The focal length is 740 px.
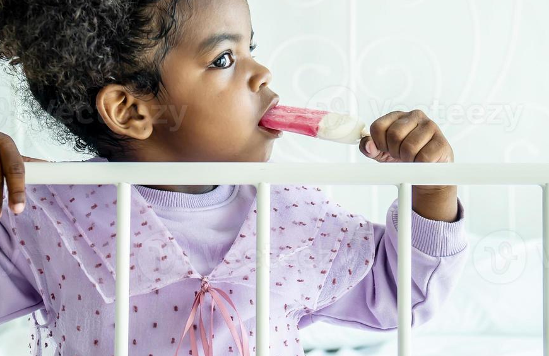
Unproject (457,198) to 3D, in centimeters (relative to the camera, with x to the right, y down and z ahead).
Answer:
(17, 2, 71)

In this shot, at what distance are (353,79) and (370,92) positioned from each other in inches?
2.5

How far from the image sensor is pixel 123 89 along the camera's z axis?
78cm

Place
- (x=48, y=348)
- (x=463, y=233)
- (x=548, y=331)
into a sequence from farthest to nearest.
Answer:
(x=48, y=348) → (x=463, y=233) → (x=548, y=331)

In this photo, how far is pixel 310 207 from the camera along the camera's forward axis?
2.56 ft

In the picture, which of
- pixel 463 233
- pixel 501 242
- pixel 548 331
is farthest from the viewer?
pixel 501 242

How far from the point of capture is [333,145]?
1.98m

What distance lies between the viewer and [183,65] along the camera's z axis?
2.52 feet

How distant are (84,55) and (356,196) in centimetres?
132

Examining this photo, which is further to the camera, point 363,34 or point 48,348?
point 363,34

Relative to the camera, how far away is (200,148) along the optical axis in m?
0.77

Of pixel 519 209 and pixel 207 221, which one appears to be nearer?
pixel 207 221

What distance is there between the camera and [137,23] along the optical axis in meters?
0.76

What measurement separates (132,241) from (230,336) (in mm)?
140

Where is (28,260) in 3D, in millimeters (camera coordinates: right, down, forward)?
(-246, 83, 735)

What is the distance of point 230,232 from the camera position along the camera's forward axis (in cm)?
78

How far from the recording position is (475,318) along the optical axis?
1668mm

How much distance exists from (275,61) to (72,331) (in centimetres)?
124

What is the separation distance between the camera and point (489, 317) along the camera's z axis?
1663 millimetres

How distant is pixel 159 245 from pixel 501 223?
150cm

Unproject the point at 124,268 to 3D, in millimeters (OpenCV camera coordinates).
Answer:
(-111, 67, 549)

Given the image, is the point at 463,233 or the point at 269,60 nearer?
the point at 463,233

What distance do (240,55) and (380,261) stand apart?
260 millimetres
